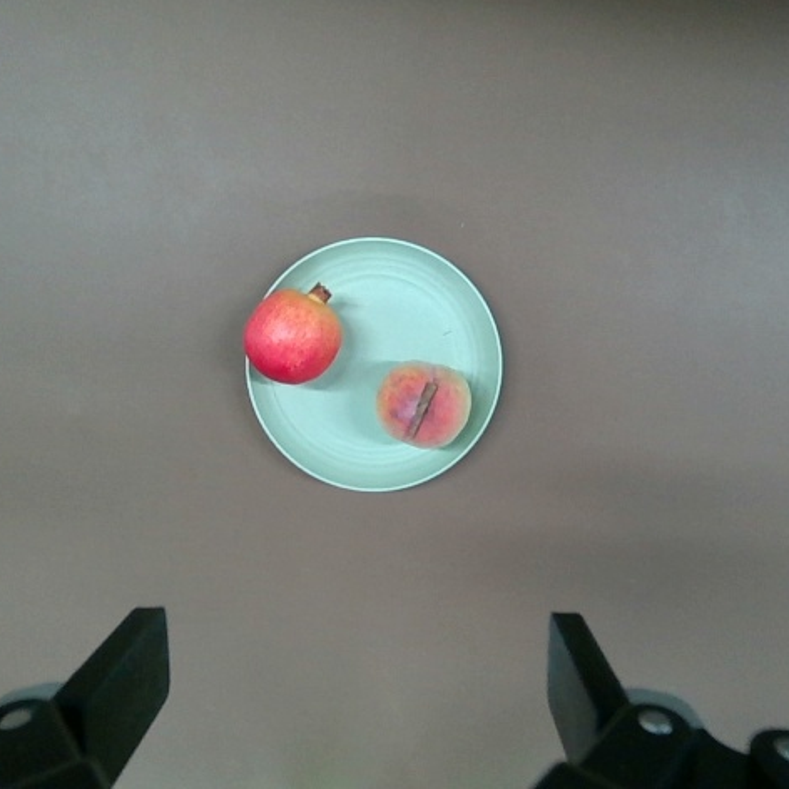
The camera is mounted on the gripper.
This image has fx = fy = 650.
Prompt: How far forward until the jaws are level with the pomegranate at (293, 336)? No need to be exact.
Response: 37 cm along the approach axis.

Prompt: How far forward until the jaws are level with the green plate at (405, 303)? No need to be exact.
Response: 43 cm along the approach axis.

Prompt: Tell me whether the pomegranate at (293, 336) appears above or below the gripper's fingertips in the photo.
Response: In the photo, the pomegranate at (293, 336) is above the gripper's fingertips.

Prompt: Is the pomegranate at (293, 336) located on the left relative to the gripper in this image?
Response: Yes

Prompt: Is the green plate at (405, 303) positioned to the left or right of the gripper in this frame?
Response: The answer is right.

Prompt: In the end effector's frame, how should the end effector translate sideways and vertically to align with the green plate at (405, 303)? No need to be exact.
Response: It's 1 cm right and 9 cm up.

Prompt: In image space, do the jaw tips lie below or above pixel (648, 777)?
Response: In the frame, the jaw tips are above pixel (648, 777).

